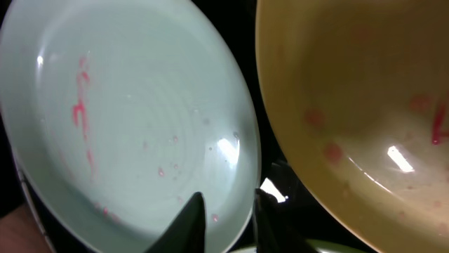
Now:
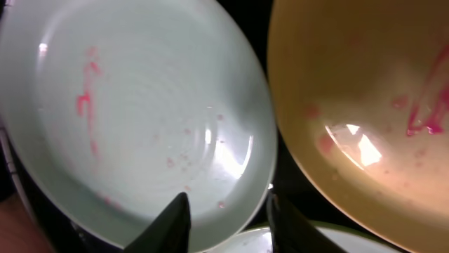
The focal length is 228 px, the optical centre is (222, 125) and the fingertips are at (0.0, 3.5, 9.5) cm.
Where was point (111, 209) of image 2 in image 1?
[109, 222]
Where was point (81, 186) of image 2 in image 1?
[81, 197]
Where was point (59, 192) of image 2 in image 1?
[59, 202]
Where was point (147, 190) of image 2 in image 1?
[141, 201]
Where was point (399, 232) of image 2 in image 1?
out of view
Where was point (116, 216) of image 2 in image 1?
[112, 229]
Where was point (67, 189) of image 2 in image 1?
[67, 199]
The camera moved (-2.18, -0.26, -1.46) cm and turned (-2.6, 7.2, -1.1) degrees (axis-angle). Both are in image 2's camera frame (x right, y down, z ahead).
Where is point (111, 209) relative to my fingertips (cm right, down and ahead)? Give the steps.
Match in image 1: (109, 222)
Lens distortion: small
With the camera's turn undone = (109, 222) rotated by (2.6, -7.2, 1.1) degrees = (71, 214)
Shift in x = 71 - 111 = -40 px
Pixels from centre = 71 - 222 = -151 px
Depth = (focal length * move right - pixels from centre * move ahead) / shift = (228 * (-2.18) - (-151) * (-1.46)) / (-40) = (-497.04 - 220.46) / (-40) = -717.5 / (-40) = 17.9 cm
Right of the camera = (x - centre x) * depth / focal length = (111 - 222) * 17.9 / 228 = -8.7 cm
Down from the camera = (y - centre y) * depth / focal length = (209 - 125) * 17.9 / 228 = 6.6 cm
From the fingertips = (right, down, depth) - fingertips = (-8.7, 6.6, 17.9) - (0.0, 3.5, 9.5) = (-8.7, 3.1, 8.4) cm
Between the fingers? no
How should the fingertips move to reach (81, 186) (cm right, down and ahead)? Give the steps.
Match in image 1: (81, 197)
Lens distortion: small
With the camera's turn undone = (81, 197) rotated by (2.6, -7.2, 1.1) degrees = (39, 189)
Shift in x = 39 - 81 = -42 px
Pixels from centre = 39 - 222 = -183 px
Depth = (focal length * move right - pixels from centre * move ahead) / shift = (228 * (-2.18) - (-183) * (-1.46)) / (-42) = (-497.04 - 267.18) / (-42) = -764.22 / (-42) = 18.2 cm
Right of the camera = (x - centre x) * depth / focal length = (81 - 222) * 18.2 / 228 = -11.3 cm
Down from the camera = (y - centre y) * depth / focal length = (186 - 125) * 18.2 / 228 = 4.9 cm
From the fingertips = (right, down, depth) - fingertips = (-11.3, 4.9, 18.2) - (0.0, 3.5, 9.5) = (-11.3, 1.4, 8.7) cm
Between the fingers? no
